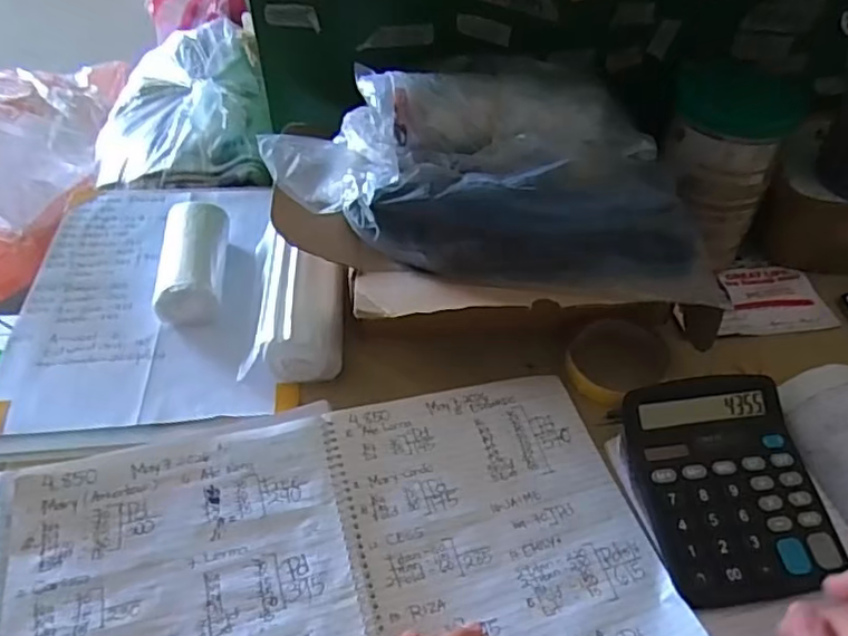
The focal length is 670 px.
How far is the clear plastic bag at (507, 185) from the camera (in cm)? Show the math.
Endpoints: (267, 170), (665, 173)
Physical size ≈ 30.1 cm
Size in pixels = √((665 − 267)² + (173 − 170)²) = 398 px
Distance = focal length × physical size / size in pixels = 670 × 30.1 / 398 = 50.7 cm
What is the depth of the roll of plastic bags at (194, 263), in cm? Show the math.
Endpoints: (203, 202), (181, 326)
Physical size ≈ 10.5 cm
Size in pixels = √((203 − 181)² + (326 − 202)²) = 126 px
Distance = focal length × physical size / size in pixels = 670 × 10.5 / 126 = 55.8 cm
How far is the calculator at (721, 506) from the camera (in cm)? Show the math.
Endpoints: (676, 379), (769, 601)
Physical size ≈ 16.0 cm
Size in pixels = √((769 − 676)² + (601 − 379)²) = 241 px
Distance = focal length × physical size / size in pixels = 670 × 16.0 / 241 = 44.5 cm
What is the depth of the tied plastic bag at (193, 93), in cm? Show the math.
Endpoints: (100, 130), (271, 130)
Physical size ≈ 19.7 cm
Size in pixels = 271 − 100 = 171 px
Distance = focal length × physical size / size in pixels = 670 × 19.7 / 171 = 77.2 cm
